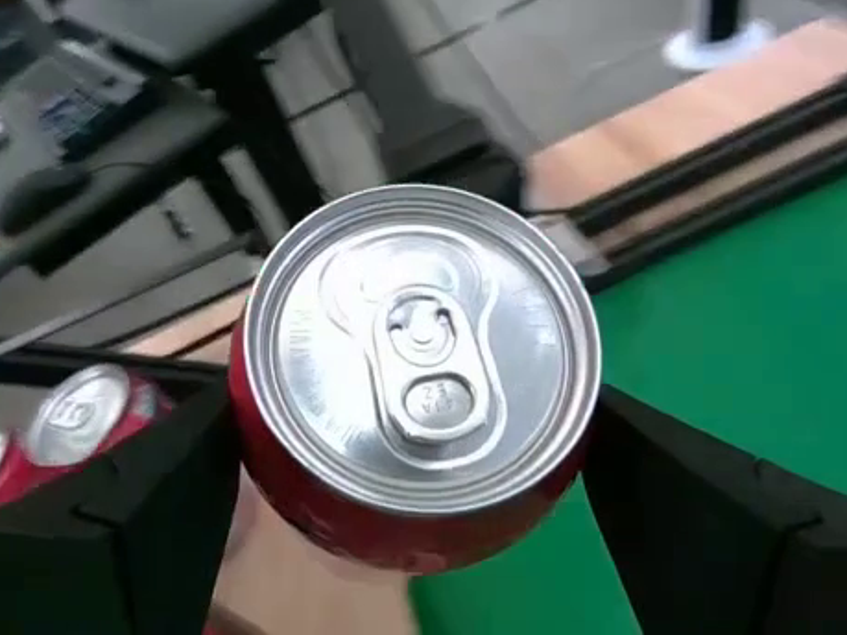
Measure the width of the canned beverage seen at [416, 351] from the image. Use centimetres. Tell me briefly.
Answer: The true width of the canned beverage seen at [416, 351] is 5 centimetres.
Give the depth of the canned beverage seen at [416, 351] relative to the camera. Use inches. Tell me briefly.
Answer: Measured from the camera, the canned beverage seen at [416, 351] is 3 inches away.
